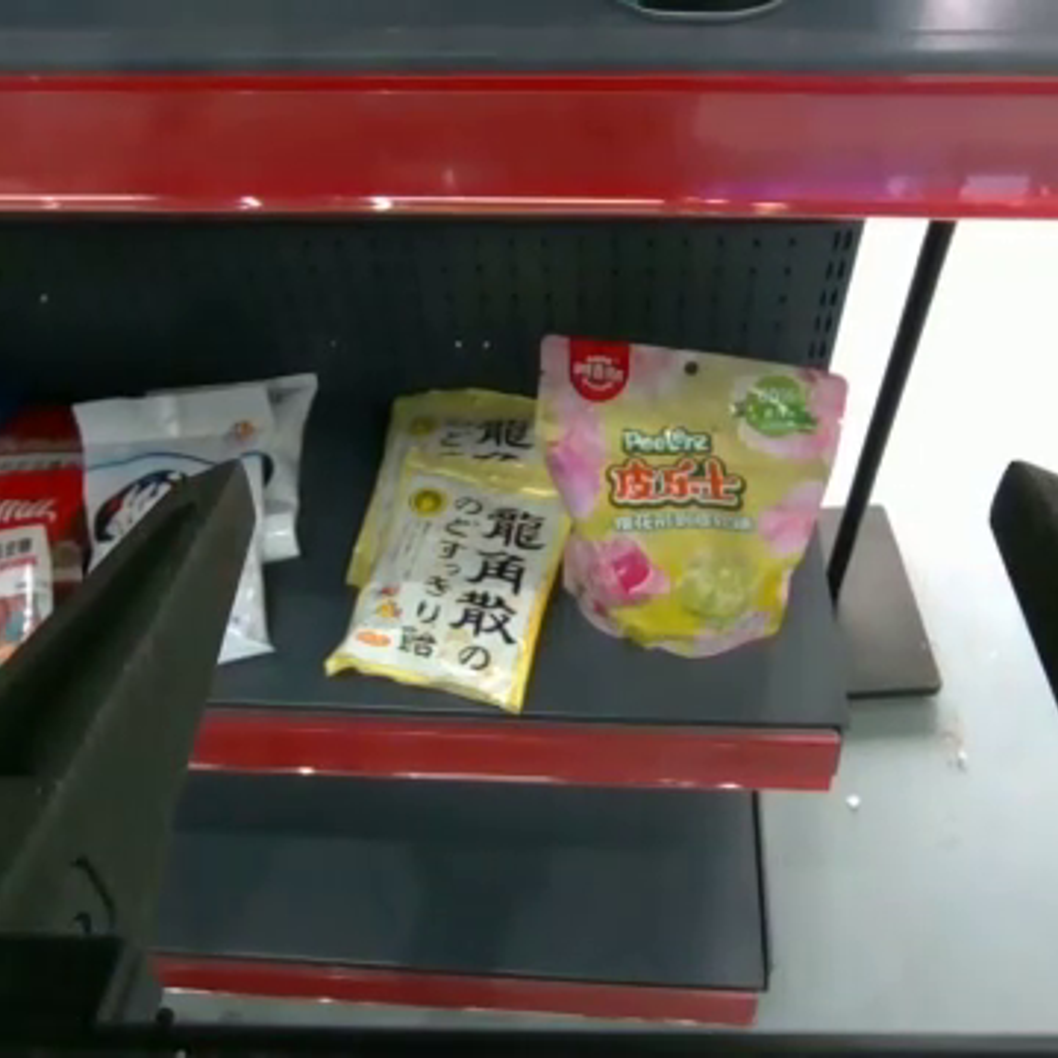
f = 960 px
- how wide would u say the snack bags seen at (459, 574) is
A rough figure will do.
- 0.12m
